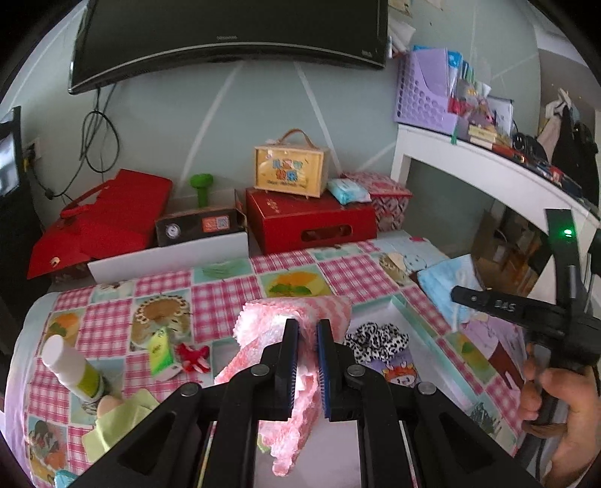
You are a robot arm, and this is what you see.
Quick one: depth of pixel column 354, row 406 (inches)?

2.6 in

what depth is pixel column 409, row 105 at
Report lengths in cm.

60.6 cm

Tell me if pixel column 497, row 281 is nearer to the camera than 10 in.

No

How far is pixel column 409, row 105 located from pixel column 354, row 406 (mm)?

883 mm

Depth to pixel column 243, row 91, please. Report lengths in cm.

52.8 cm

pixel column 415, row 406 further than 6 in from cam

No

